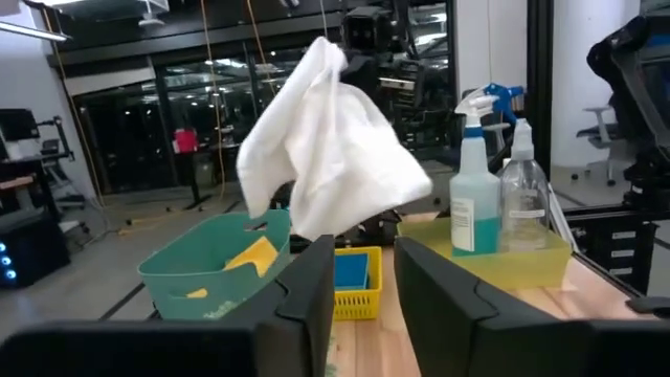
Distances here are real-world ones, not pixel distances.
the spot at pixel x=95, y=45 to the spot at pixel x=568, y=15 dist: 575.3 cm.
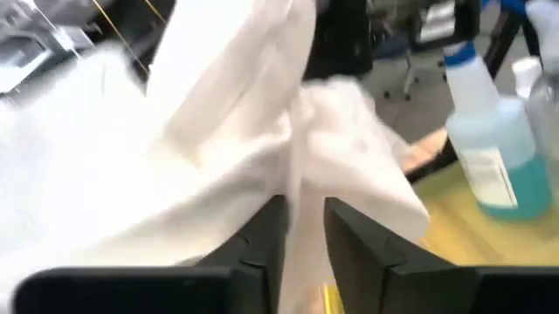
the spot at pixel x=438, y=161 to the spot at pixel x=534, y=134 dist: 15.0 cm.
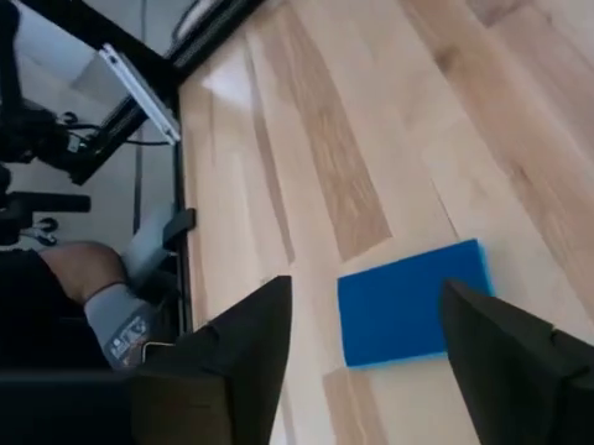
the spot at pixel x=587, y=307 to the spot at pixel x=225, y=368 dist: 21.8 cm.
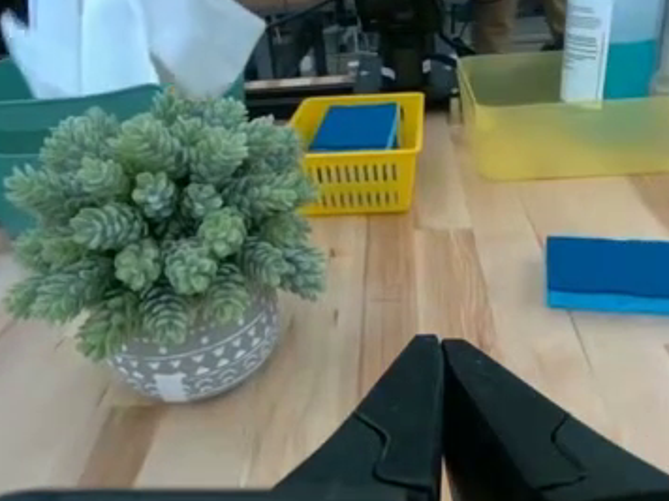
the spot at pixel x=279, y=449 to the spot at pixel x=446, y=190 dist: 29.5 cm.
